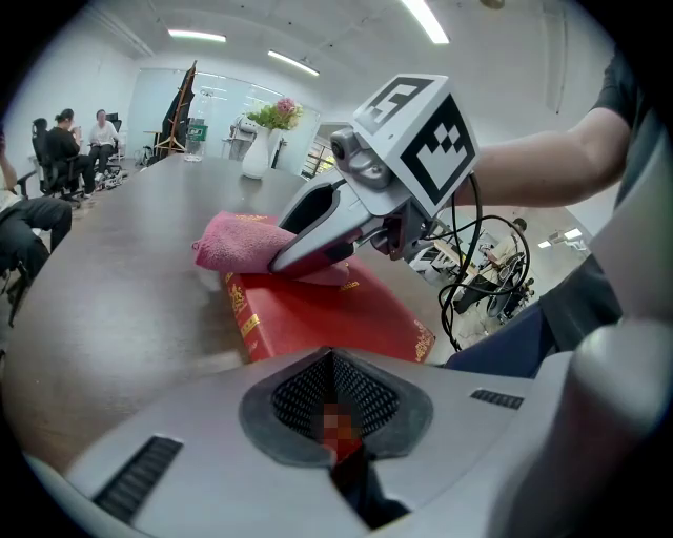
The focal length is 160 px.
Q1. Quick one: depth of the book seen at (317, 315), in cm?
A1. Roughly 13.5 centimetres.

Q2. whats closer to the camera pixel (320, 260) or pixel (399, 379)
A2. Pixel (399, 379).

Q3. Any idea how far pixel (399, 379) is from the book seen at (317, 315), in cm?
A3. Roughly 8.6 centimetres.

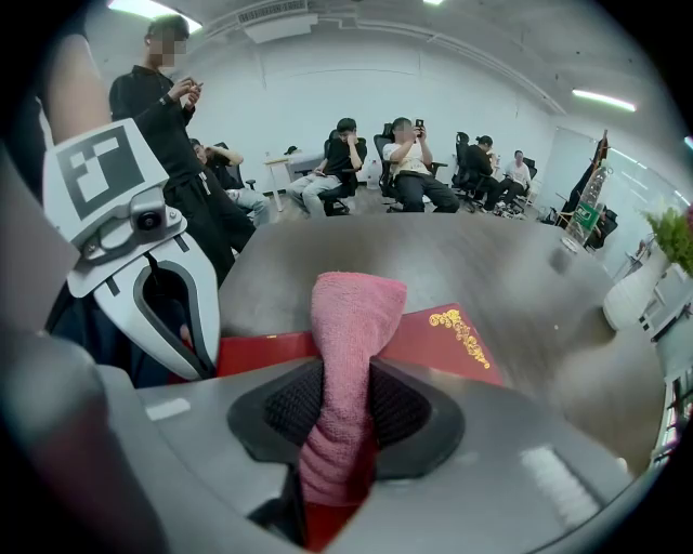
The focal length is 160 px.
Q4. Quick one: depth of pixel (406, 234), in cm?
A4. Roughly 30.2 centimetres.

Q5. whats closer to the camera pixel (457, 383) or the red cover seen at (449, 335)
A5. Pixel (457, 383).

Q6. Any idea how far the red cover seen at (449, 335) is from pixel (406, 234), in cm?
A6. Roughly 23.2 centimetres.

